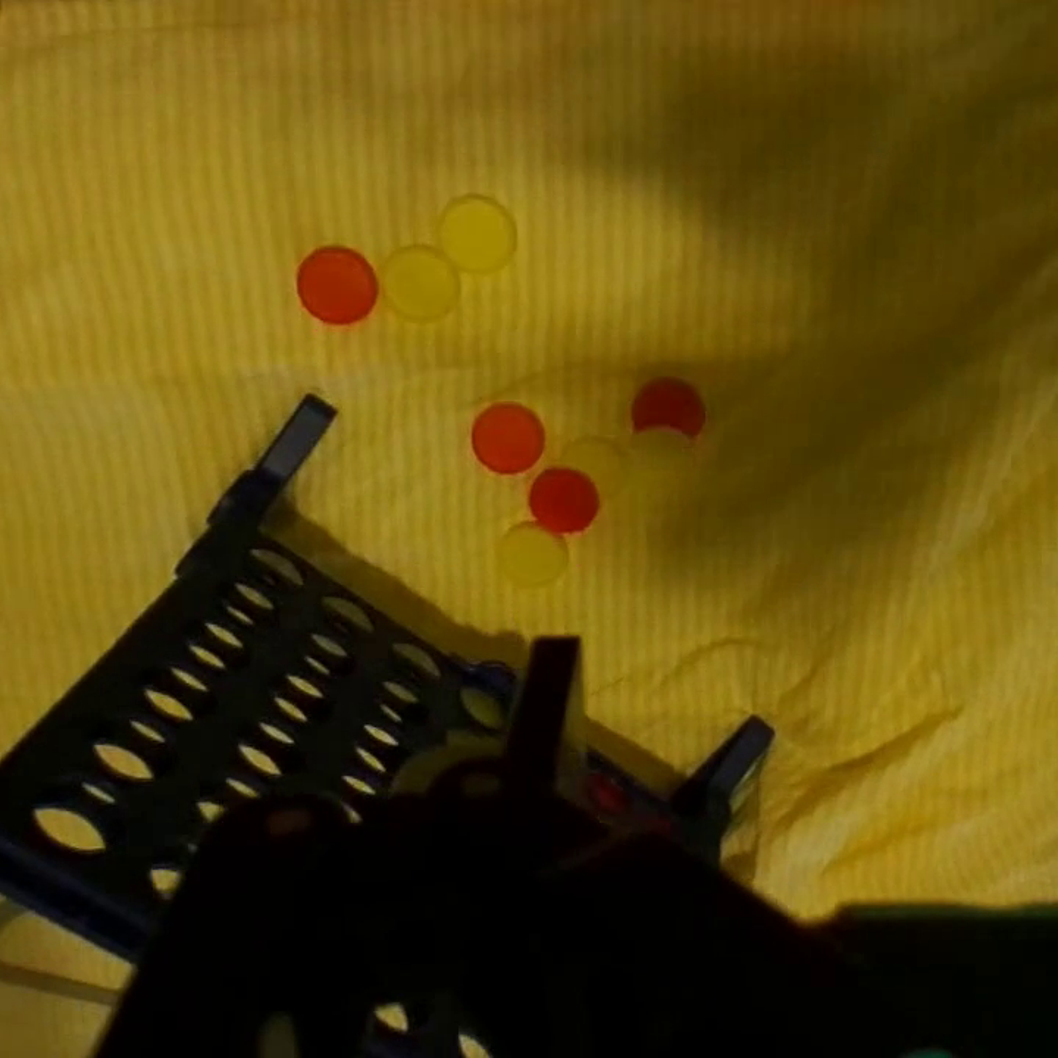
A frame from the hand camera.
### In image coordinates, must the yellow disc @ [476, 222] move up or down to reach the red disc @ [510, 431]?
down

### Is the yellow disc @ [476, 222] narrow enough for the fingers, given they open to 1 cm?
no

